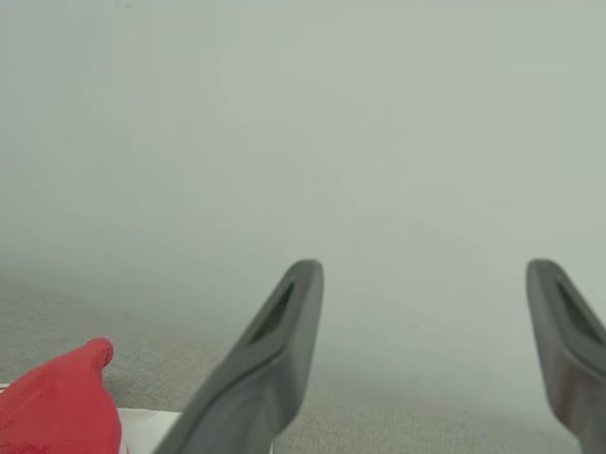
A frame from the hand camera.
Looking at pixel (x=154, y=382) and pixel (x=500, y=234), the camera sits closer to pixel (x=154, y=382).
Relative to the camera, pixel (x=438, y=450) sits at a depth of 14.0 inches.
Seen from the camera, pixel (x=104, y=89) lies at a depth of 24.7 inches.
Looking through the camera, pixel (x=502, y=344) is about 21.8 inches away.
The distance from pixel (x=154, y=382) to pixel (x=500, y=234) is 14.0 inches.
